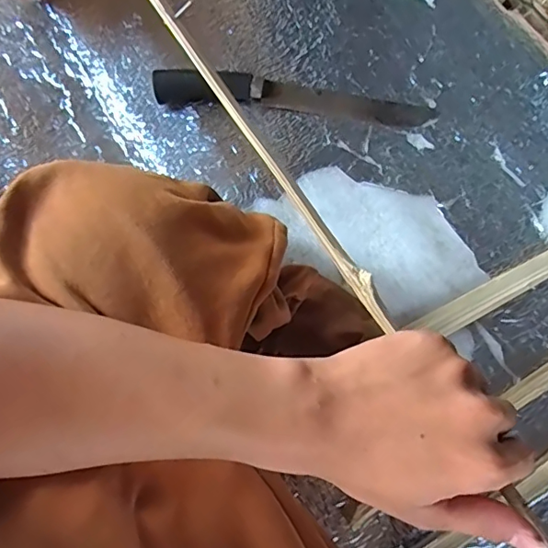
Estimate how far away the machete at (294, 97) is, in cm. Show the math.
Endpoints: (152, 88), (438, 112)
True size ≈ 30.4 cm
Apparent size = √((438 - 152)² + (112 - 88)²) = 287 px
Focal length ≈ 520 px
Distance from the camera = focal length · true size / apparent size = 520 · 30.4 / 287 = 55.1 cm
